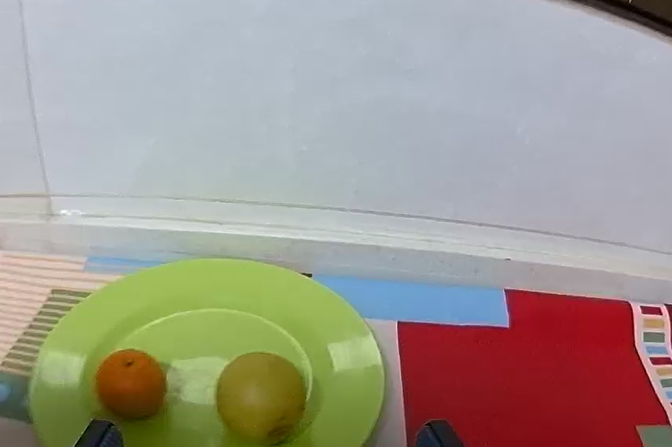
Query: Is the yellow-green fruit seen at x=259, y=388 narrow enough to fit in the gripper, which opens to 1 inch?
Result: no
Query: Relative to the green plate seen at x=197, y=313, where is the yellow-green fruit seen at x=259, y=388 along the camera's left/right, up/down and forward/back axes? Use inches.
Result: 1.8 inches right, 1.3 inches down and 4.2 inches back
